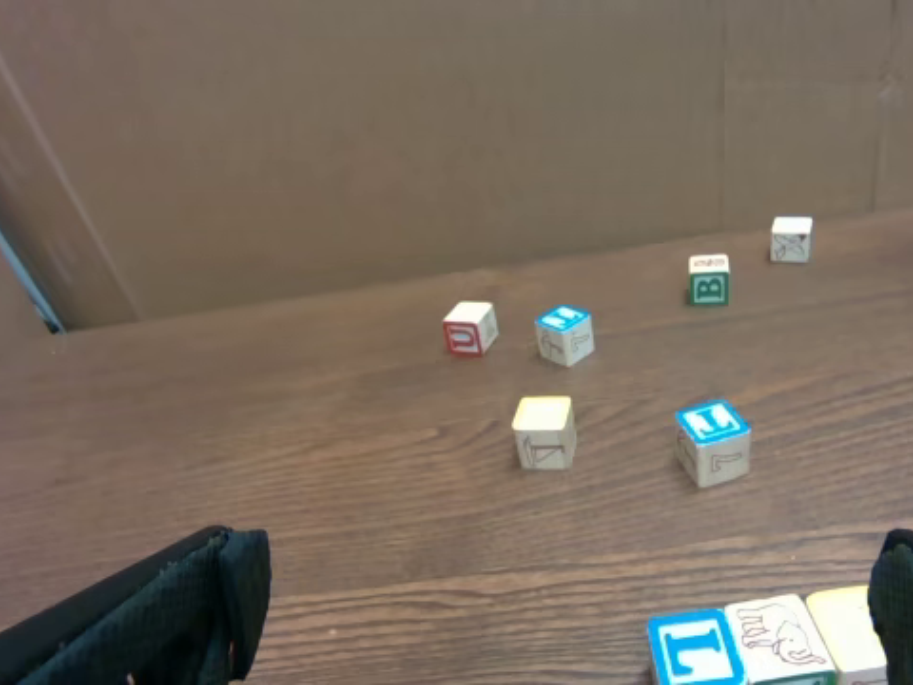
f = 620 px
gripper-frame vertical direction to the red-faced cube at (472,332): Down.
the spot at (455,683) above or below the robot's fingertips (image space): Below.
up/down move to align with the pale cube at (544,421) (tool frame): Down by 11.5 cm.
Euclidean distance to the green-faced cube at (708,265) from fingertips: 41.0 cm.
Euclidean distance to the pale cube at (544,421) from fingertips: 24.5 cm.
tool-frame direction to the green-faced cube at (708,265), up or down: Down.
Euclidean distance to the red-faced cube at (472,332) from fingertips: 37.0 cm.
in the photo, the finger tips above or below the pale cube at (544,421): Below.
